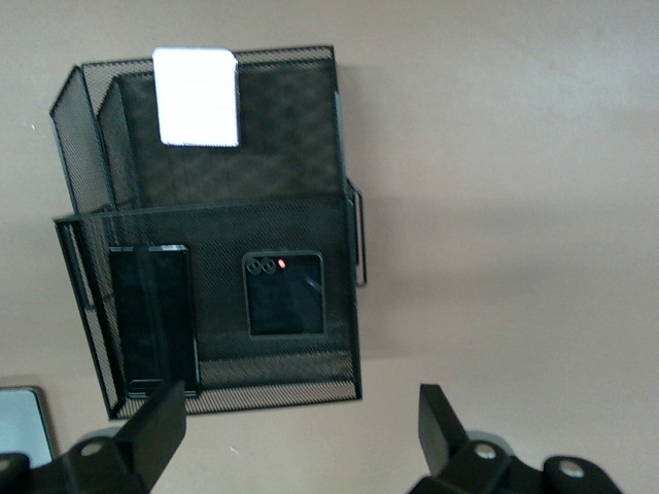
Sideways, where's the black flip phone @ (151, 285) compared to the fingertips?
5.9 inches left
how far ahead along the gripper direction is the black flip phone @ (151, 285)
7.9 inches
